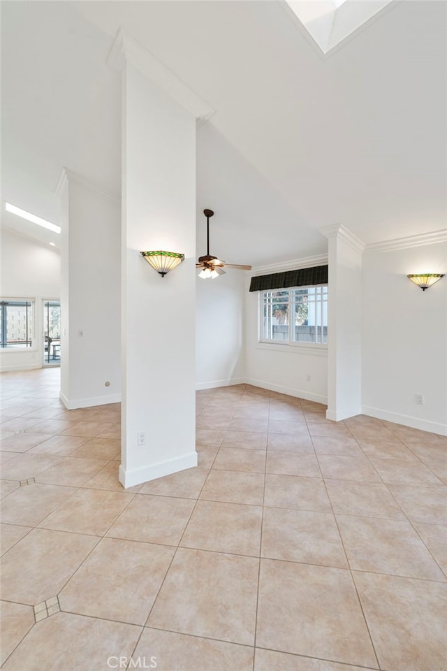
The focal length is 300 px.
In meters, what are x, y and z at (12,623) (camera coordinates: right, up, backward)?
(-0.94, -1.28, -1.32)

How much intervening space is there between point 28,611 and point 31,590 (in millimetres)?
113

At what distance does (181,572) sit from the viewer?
1.60m

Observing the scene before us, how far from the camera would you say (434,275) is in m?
3.46

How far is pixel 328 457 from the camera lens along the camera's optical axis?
116 inches

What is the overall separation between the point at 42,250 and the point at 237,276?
18.2ft

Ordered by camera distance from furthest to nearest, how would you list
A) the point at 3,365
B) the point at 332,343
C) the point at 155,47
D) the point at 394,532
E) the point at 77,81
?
the point at 3,365 > the point at 332,343 > the point at 77,81 > the point at 155,47 > the point at 394,532

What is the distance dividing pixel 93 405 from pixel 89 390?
0.79ft

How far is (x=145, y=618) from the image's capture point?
4.43 ft

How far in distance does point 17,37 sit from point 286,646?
171 inches

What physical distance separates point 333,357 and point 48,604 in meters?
3.56

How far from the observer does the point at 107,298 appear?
189 inches

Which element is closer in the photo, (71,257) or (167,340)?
(167,340)

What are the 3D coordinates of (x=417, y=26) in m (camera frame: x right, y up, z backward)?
(1.17, 1.87, -1.80)

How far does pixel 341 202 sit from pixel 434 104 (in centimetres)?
126

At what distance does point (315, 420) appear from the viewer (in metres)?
4.06

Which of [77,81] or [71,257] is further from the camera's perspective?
[71,257]

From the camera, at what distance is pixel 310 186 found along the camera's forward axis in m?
3.30

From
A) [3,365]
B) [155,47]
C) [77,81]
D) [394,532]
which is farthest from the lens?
[3,365]

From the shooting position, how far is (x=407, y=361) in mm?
3795

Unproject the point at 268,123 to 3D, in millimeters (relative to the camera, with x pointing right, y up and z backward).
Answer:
(408, 1921, -2693)

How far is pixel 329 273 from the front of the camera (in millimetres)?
3992

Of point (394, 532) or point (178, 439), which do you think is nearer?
point (394, 532)
